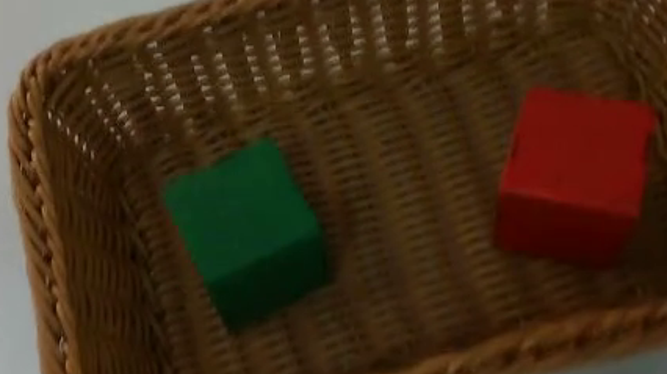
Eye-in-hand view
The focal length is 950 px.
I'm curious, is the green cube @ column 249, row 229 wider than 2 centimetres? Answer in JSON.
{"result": true}
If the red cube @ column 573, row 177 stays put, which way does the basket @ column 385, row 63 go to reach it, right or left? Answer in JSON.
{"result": "right"}
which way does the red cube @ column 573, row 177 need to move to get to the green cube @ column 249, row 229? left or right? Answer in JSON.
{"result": "left"}
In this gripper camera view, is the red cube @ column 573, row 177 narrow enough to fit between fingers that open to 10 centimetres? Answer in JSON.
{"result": true}
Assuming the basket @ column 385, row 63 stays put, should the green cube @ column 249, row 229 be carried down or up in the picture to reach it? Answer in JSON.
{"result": "up"}
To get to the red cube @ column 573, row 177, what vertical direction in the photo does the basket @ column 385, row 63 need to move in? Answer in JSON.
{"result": "down"}
